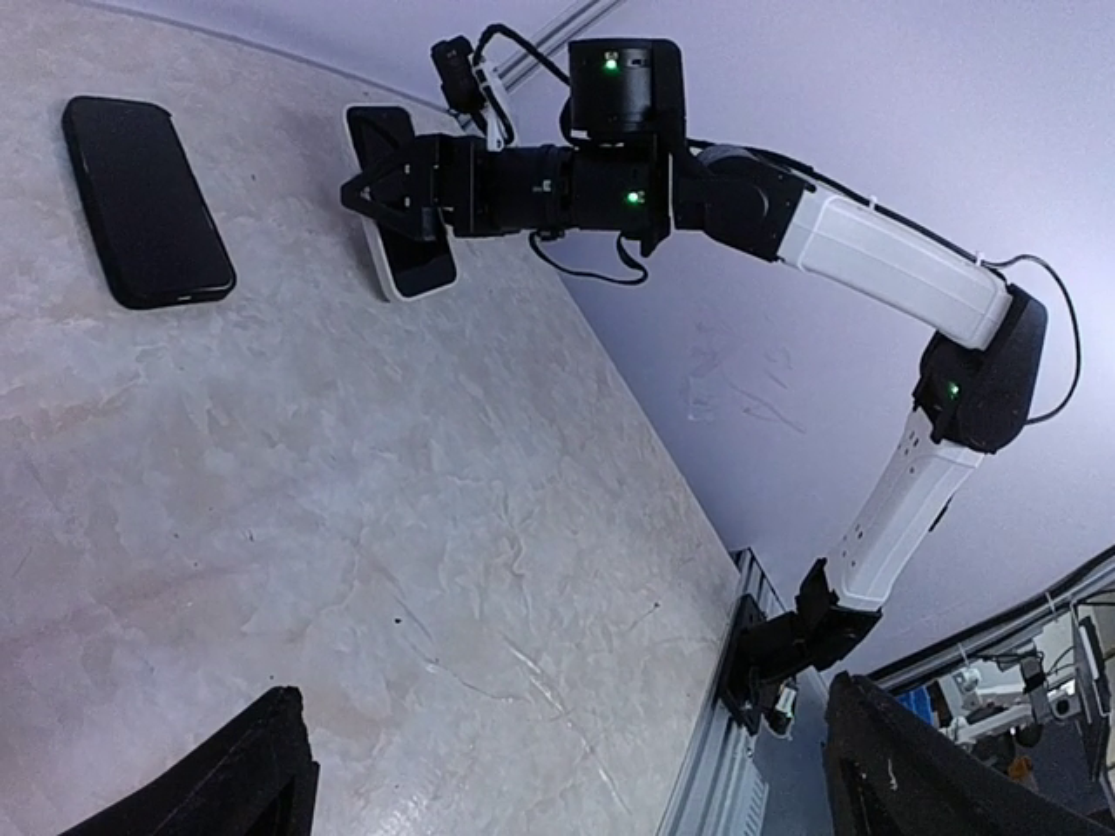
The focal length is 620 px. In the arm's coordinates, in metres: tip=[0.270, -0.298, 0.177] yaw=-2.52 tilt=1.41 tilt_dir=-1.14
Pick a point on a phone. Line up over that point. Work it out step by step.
Phone: at (157, 239)
Going straight down, the gripper lands at: (206, 802)
Gap right in the image ≈ -0.137 m
Gap up in the image ≈ 0.220 m
Image right, in the arm's axes = (cos(yaw), sin(yaw)) = (cos(-2.52), sin(-2.52)) = (-0.813, -0.582)
Image up, in the arm's axes = (-sin(yaw), cos(yaw)) = (0.582, -0.813)
Move = gap right · image right + gap up · image up = -0.137 · (-0.813, -0.582) + 0.220 · (0.582, -0.813) = (0.239, -0.099) m
Target = tip + move = (0.270, -0.298) + (0.239, -0.099) = (0.509, -0.397) m
Length of the move = √(0.239² + (-0.099)²) = 0.259 m
Lined up before moving (within 0.02 m)? 0.259 ≥ 0.02, so no
